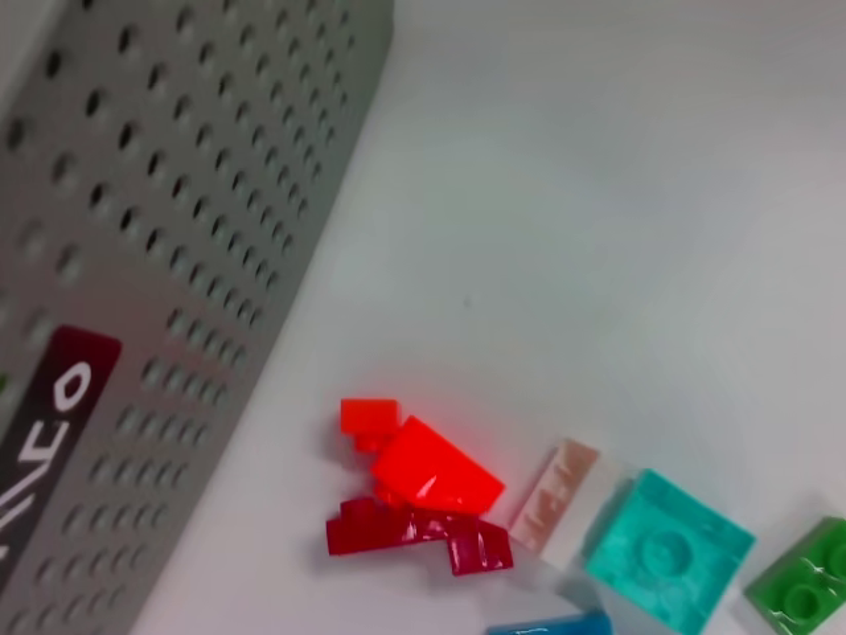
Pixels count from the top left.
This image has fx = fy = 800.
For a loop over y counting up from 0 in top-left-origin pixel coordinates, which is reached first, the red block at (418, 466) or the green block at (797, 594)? the red block
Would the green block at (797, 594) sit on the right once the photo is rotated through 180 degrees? no
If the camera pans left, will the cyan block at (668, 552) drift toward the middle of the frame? no
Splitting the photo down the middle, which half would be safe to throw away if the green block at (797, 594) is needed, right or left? left
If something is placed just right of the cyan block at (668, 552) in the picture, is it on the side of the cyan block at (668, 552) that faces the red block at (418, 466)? no
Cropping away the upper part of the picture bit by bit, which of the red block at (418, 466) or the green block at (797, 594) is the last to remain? the green block
